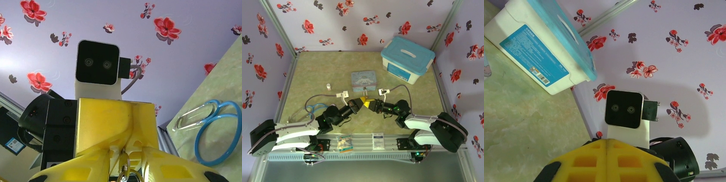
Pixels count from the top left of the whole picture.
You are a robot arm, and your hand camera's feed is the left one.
How long would a straight line from point <147, 73> to the slim key near <124, 158> be in centimetres? Number only.
63.1
Please report the distance between the lens and the slim key near <124, 158>. [centimetres] Number only.
9.3
What is the Euclidean distance between point <182, 60> and point <100, 9> in centimetres? Number only.
39.0
